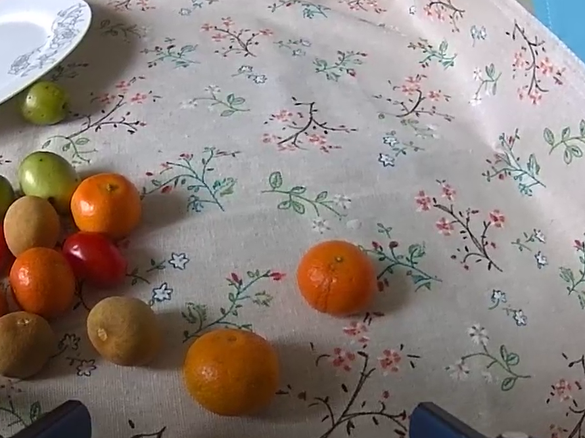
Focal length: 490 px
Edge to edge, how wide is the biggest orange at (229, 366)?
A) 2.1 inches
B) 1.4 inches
B) 1.4 inches
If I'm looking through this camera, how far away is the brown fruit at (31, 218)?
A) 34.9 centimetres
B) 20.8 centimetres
B) 20.8 centimetres
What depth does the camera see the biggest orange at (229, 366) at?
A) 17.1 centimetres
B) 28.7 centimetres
A) 17.1 centimetres
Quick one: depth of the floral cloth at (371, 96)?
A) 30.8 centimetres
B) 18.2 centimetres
A) 30.8 centimetres
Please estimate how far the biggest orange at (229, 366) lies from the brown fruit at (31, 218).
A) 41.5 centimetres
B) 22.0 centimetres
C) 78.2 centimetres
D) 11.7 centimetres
D) 11.7 centimetres
